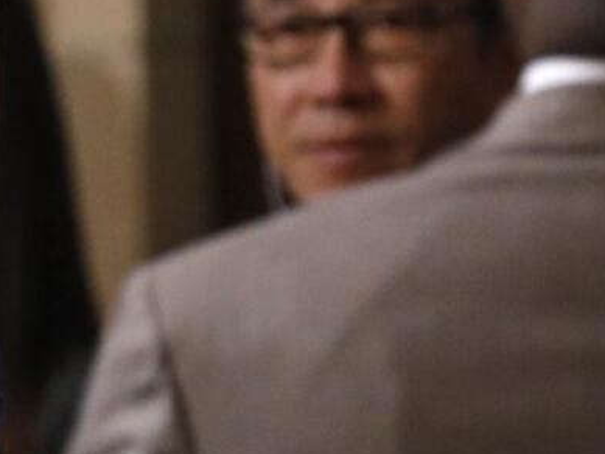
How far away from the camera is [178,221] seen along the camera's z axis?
39.6ft

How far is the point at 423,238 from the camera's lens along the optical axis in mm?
3621

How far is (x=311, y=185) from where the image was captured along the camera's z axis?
325 inches

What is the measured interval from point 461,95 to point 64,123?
3.21 meters

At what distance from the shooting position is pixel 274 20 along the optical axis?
28.3ft

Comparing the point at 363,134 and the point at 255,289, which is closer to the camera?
the point at 255,289

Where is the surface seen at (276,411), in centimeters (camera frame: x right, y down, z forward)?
(-1, 10, 361)

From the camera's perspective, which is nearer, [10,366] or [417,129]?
[417,129]

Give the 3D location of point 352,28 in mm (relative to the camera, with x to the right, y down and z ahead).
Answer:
(65, -259, 8505)

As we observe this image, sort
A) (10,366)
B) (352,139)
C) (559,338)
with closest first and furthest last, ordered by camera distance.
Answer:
(559,338) → (352,139) → (10,366)

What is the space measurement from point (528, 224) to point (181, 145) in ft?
28.0

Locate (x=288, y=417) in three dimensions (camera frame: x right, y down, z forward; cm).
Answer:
(-1, 11, 360)

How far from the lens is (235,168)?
40.3ft

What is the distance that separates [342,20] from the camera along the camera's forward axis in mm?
8520

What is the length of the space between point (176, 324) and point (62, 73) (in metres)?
8.23

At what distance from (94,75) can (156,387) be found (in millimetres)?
8272

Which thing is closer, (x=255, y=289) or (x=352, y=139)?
(x=255, y=289)

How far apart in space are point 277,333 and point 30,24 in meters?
7.69

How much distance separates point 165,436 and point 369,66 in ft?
15.8

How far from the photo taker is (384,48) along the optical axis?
27.8 ft

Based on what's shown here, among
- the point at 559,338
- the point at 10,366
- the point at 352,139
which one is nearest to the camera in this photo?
the point at 559,338

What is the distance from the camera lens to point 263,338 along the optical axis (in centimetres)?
364

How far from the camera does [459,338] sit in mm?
3562
